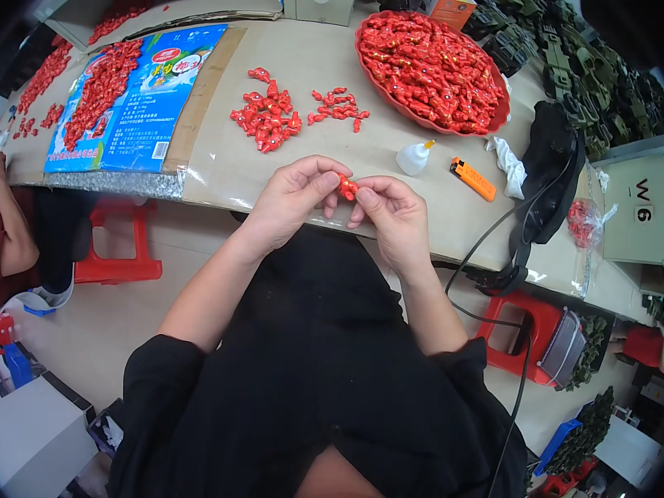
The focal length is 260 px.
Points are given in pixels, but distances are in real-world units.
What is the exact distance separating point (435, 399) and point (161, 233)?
1.212 meters

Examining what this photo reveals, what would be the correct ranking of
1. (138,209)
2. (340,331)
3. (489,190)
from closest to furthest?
(340,331)
(489,190)
(138,209)

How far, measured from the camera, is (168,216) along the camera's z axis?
38.15 inches

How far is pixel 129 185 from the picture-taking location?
0.285 m

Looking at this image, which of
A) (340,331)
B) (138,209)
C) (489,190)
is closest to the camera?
(340,331)

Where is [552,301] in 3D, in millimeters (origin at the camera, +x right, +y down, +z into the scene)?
(1012, 211, 818)

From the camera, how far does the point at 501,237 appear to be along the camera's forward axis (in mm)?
317

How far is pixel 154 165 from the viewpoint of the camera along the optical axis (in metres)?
0.276

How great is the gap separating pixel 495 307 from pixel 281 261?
39.44 inches

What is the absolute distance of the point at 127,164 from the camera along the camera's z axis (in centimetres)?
27.3

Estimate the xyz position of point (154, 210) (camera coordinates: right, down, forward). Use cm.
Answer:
(-79.9, -19.3, 94.3)

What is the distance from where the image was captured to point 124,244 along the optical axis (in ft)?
3.341

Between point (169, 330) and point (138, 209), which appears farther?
point (138, 209)

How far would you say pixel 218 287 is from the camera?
261 millimetres

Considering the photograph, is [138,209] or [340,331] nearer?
[340,331]

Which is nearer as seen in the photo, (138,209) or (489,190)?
(489,190)

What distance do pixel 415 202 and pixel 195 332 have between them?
287mm

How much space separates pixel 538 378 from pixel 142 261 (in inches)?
67.45

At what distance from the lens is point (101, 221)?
1.005 metres

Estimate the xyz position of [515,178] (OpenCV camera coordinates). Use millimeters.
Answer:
(262, -107, 284)

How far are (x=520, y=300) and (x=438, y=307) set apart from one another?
93.9 centimetres

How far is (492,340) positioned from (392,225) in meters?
1.126

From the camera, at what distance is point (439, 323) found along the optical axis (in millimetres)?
292
